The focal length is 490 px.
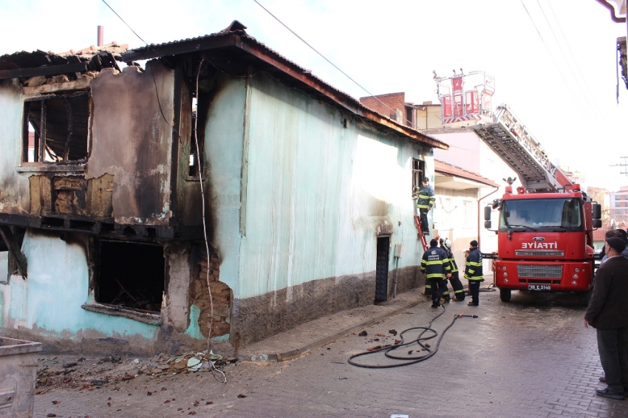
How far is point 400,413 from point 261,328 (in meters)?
3.37

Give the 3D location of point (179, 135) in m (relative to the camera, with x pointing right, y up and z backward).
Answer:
(-2.09, 1.15, -7.62)

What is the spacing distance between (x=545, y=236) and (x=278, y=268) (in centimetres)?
730

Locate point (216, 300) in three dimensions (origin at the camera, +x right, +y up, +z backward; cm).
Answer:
(-157, -148, -786)

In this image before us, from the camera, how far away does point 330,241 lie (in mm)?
10570

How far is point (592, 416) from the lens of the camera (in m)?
5.32

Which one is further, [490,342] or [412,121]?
[412,121]

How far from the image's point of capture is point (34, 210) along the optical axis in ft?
31.1

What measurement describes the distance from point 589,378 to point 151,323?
667cm

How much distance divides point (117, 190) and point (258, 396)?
13.8ft

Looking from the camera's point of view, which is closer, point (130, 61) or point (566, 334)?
point (130, 61)

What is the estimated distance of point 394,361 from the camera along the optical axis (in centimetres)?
766

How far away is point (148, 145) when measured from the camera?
25.5 feet

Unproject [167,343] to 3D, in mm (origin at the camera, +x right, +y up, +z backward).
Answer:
(-2421, -2226, -8070)

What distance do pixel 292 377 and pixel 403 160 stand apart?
29.7 ft

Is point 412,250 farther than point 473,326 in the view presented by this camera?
Yes

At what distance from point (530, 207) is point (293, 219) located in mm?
6965

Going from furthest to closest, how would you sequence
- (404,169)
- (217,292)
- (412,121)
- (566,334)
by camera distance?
(412,121), (404,169), (566,334), (217,292)

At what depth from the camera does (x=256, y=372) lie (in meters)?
7.16

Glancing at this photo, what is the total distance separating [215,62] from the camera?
752cm

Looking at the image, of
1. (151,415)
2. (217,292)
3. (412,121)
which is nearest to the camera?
(151,415)

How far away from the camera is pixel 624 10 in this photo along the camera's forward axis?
8.51 metres

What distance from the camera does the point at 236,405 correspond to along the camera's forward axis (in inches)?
235
